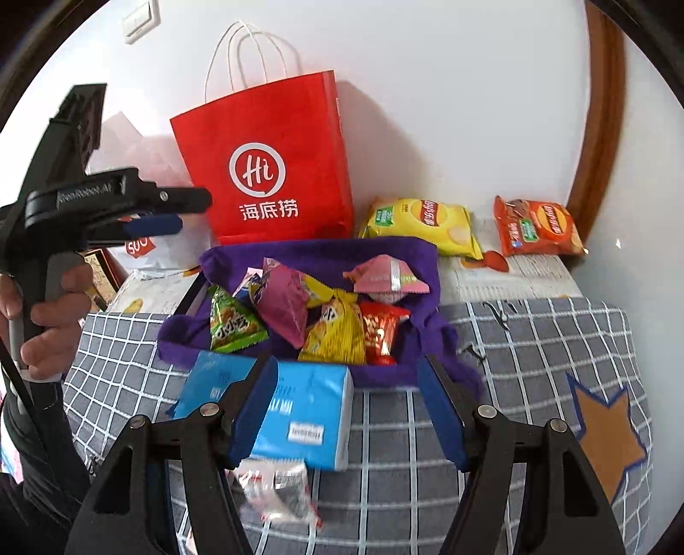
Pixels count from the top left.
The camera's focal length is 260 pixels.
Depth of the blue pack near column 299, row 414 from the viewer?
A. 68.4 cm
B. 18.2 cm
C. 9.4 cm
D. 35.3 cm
B
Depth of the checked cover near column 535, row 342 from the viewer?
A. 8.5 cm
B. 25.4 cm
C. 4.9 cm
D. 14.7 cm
B
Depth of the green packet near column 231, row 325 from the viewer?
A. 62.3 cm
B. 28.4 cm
B
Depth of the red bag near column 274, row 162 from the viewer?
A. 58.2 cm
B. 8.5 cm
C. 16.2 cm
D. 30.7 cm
D
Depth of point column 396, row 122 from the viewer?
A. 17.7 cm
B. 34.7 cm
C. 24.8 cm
B
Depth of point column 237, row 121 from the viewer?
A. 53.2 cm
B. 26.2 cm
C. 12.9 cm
B
